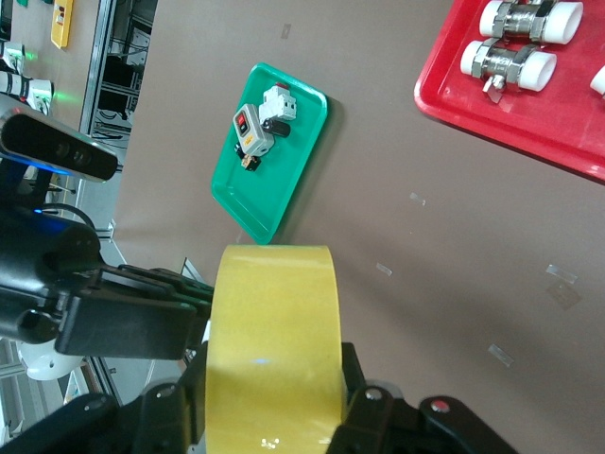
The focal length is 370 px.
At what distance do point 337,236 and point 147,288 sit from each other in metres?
0.478

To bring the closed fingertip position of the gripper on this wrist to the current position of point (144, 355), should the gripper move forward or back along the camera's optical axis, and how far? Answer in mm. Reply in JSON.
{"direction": "forward", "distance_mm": 42}

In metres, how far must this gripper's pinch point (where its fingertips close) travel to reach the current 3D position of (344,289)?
0.509

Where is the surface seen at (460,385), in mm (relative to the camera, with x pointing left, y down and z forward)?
(-222, 224, 518)

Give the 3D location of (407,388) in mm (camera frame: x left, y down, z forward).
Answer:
(-163, 252, 575)

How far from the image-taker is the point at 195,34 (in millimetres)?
1040

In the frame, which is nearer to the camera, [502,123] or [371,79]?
[502,123]

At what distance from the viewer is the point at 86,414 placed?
0.103m

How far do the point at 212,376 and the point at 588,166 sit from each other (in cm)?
46.2

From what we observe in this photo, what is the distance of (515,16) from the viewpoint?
43.6 centimetres

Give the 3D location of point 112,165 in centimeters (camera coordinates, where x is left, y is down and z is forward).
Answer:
(13.3, -4.4, 25.3)

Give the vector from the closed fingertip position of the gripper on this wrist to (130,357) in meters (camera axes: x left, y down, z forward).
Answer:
(0.087, 0.012, 0.040)

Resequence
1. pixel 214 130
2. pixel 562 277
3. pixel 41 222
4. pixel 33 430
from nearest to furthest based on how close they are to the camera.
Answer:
pixel 33 430 < pixel 41 222 < pixel 562 277 < pixel 214 130

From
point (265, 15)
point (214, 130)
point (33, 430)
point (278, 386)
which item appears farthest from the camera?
point (214, 130)

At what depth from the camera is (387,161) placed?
607 mm

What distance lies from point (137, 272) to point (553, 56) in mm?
489

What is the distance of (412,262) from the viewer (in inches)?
22.53

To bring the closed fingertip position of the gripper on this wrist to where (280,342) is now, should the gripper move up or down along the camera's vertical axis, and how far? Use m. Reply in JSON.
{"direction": "up", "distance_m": 0.018}

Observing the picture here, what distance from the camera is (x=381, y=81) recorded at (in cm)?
61.6

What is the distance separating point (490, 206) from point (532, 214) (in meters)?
0.052

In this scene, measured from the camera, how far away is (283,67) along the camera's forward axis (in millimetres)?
782

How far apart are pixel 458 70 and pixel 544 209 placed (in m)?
0.225

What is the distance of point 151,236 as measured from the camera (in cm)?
121.9

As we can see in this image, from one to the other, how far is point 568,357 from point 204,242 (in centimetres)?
81.9

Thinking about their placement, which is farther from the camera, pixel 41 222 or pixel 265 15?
pixel 265 15

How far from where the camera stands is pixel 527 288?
18.24 inches

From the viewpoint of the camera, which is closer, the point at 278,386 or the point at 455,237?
the point at 278,386
